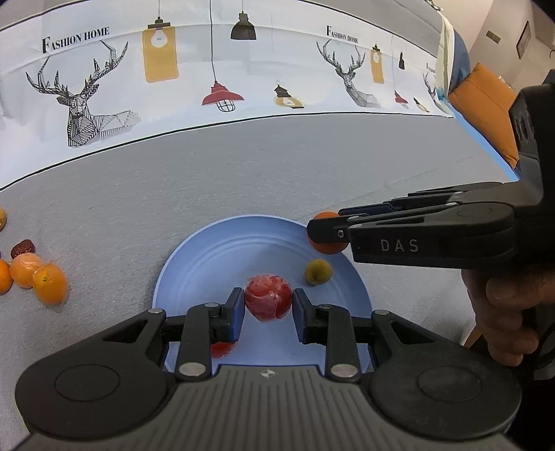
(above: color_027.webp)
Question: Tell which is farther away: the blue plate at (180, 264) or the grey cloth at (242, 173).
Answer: That's the grey cloth.

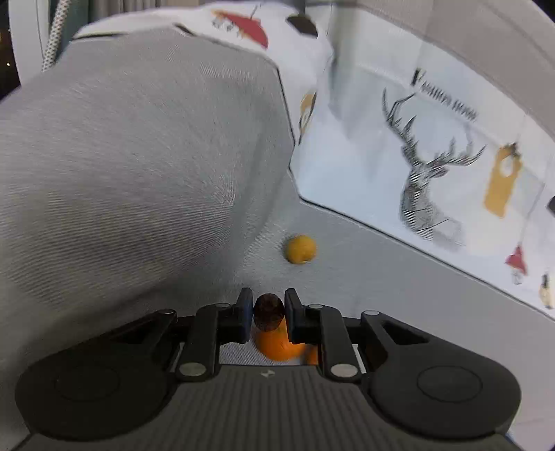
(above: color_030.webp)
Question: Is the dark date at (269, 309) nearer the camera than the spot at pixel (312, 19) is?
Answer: Yes.

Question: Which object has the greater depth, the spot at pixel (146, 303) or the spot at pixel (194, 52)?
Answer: It would be the spot at pixel (194, 52).

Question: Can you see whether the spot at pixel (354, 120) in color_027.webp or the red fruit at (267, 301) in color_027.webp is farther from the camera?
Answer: The spot at pixel (354, 120) in color_027.webp is more distant.

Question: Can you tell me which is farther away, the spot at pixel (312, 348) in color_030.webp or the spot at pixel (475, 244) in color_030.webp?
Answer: The spot at pixel (475, 244) in color_030.webp is deeper.

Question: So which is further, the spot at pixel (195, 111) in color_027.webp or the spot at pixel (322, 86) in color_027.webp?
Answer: The farther one is the spot at pixel (322, 86) in color_027.webp.

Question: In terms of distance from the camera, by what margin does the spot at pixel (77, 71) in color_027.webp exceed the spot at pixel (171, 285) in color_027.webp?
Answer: By about 68 millimetres.

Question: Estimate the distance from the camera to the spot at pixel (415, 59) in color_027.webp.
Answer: It's roughly 709 millimetres from the lens.

